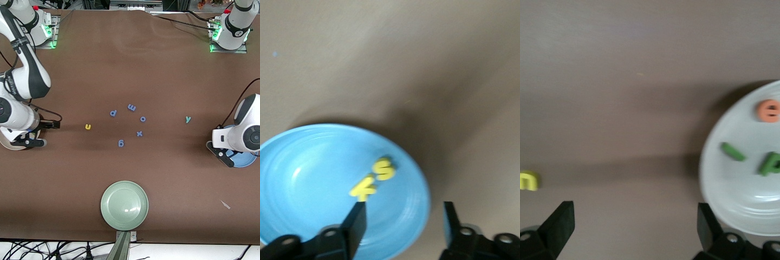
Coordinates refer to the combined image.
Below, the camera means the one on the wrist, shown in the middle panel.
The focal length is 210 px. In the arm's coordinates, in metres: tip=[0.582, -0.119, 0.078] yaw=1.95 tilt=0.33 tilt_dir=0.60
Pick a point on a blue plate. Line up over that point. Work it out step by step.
Blue plate: at (308, 179)
Where the gripper would land: (403, 165)
Error right in the picture ≈ -0.106 m
Error up in the picture ≈ -0.017 m
Picture right, in the arm's axes = (cos(yaw), sin(yaw)) = (cos(1.95), sin(1.95)) = (-0.370, 0.929)
Picture up, in the arm's axes = (-sin(yaw), cos(yaw)) = (-0.929, -0.370)
Move = error right × picture right + error up × picture up = -0.106 × (-0.370, 0.929) + (-0.017) × (-0.929, -0.370) = (0.055, -0.092) m
New position = tip + move = (0.582, -0.119) + (0.055, -0.092) = (0.637, -0.211) m
Length of the move = √(0.055² + (-0.092)²) = 0.107 m
Lined up already (within 0.02 m)? 0.107 ≥ 0.02, so no
